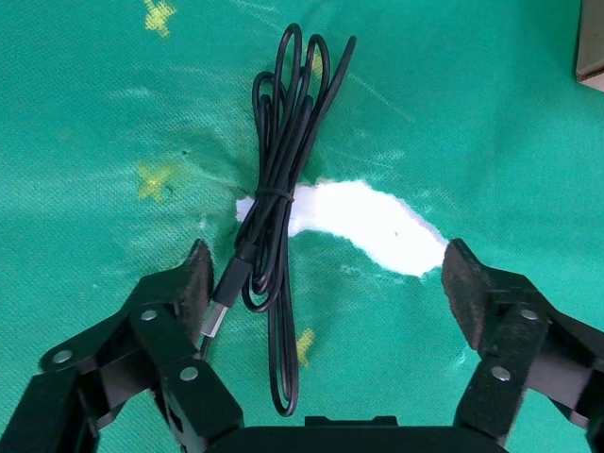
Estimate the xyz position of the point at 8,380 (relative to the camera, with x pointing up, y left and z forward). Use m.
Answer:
(-0.058, 0.110, 0.151)

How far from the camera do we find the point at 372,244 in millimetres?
190

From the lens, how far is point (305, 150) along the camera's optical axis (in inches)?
6.92

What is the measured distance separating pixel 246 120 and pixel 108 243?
7.6 centimetres

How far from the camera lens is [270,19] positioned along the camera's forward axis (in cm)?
18.3

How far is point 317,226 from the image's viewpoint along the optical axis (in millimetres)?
186

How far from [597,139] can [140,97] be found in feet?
0.781

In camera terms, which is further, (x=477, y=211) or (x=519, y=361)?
(x=477, y=211)

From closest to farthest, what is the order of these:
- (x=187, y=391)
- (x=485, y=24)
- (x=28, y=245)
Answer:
(x=187, y=391) < (x=28, y=245) < (x=485, y=24)

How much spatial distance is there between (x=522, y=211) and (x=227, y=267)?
15.3 centimetres

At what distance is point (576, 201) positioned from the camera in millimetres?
222

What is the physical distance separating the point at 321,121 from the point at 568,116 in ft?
0.474

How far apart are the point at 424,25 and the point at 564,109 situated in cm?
9.2

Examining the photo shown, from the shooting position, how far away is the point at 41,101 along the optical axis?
15.7 cm

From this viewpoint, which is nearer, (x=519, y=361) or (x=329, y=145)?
(x=519, y=361)

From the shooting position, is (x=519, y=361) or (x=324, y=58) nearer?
(x=519, y=361)

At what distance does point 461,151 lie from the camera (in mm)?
203

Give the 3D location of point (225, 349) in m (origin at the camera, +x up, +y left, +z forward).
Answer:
(-0.052, 0.032, 0.172)

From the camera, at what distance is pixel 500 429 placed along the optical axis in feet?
0.239

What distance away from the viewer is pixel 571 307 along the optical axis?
21.6 cm

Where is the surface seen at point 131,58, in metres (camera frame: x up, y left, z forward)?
(0.069, 0.069, 0.167)

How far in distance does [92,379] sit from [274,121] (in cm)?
12.0

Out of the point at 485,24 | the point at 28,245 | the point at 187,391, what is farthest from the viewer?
the point at 485,24
